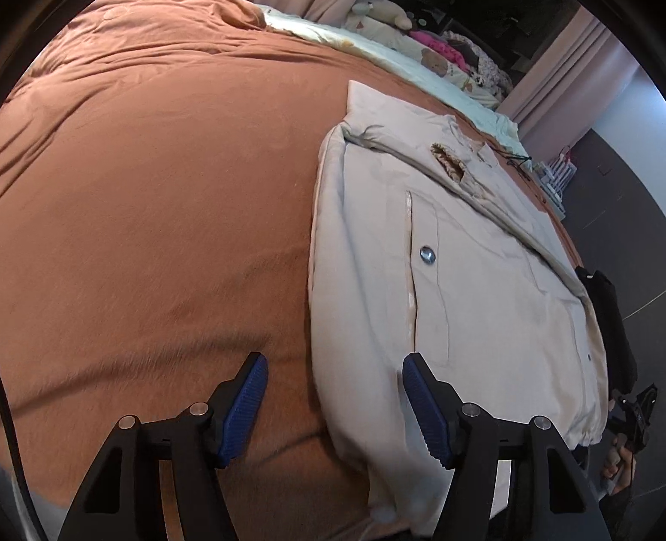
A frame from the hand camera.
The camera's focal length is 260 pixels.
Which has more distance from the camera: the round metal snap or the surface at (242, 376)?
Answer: The round metal snap is further.
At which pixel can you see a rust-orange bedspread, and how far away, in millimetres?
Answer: (159, 205), 129 millimeters
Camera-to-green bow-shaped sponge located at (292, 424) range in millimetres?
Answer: I don't see the green bow-shaped sponge anywhere in the frame.
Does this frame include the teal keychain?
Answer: nope
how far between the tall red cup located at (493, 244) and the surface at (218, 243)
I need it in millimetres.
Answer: I can't answer that: there isn't a tall red cup in the photo.
